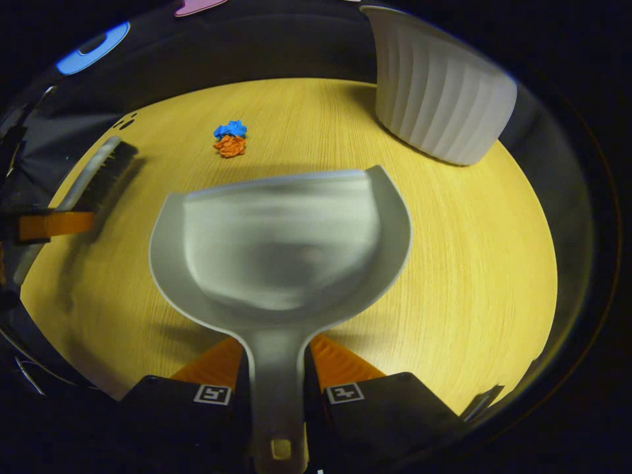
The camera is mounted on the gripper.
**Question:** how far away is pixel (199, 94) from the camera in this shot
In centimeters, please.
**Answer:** 33.9 centimeters

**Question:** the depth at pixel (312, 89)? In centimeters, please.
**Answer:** 32.0 centimeters

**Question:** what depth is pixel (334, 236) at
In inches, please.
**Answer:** 6.4 inches

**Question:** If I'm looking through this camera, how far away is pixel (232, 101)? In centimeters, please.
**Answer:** 30.1 centimeters

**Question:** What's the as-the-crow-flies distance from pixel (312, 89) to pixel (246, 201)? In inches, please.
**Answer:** 13.4 inches

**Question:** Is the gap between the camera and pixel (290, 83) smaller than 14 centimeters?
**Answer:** no

